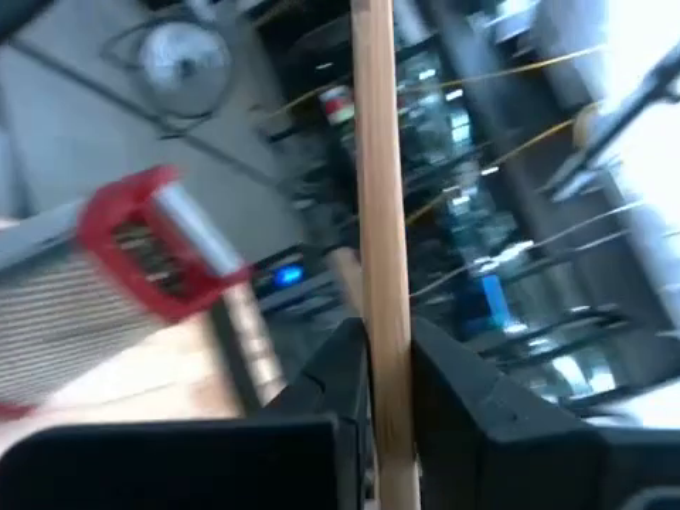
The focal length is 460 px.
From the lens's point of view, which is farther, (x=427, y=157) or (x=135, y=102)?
(x=427, y=157)

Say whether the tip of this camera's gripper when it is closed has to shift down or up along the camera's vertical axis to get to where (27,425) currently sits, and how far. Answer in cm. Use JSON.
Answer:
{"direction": "down", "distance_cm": 14.0}

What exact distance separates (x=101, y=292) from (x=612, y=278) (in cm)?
474.6

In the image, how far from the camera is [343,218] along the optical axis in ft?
14.913

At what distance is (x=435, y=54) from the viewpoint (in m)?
4.774

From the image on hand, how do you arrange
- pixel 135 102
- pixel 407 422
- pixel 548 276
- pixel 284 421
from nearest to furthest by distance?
1. pixel 284 421
2. pixel 407 422
3. pixel 135 102
4. pixel 548 276

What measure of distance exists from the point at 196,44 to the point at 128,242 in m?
2.679

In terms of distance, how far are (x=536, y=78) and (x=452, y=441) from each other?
16.907 ft

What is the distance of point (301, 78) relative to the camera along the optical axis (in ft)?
16.459

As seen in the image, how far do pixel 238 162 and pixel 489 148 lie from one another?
247.4cm

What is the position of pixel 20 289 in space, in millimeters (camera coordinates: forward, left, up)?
(336, 232, -25)

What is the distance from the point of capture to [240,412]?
770 millimetres

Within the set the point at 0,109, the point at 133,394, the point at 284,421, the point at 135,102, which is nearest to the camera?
the point at 284,421

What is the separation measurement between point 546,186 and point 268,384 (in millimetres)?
4221

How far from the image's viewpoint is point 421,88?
4775 millimetres

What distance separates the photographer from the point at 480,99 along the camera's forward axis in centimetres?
461.9

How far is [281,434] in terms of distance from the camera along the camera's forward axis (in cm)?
3.6

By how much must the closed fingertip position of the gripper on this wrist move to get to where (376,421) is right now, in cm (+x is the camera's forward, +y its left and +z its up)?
(-1.9, 0.6, -1.3)

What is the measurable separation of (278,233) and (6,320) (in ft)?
11.731

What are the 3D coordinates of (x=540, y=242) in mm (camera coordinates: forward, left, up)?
(4375, -1936, 117)

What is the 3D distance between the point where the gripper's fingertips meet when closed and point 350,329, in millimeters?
17

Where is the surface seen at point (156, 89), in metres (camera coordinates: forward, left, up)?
(2.690, 1.066, 0.960)

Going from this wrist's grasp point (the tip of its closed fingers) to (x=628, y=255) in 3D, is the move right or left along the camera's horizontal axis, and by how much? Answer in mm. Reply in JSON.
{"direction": "right", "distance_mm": 2689}

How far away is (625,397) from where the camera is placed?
4142mm

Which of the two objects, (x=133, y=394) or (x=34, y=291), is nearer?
(x=34, y=291)

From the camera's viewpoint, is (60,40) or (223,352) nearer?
(223,352)

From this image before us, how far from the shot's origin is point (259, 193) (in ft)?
12.761
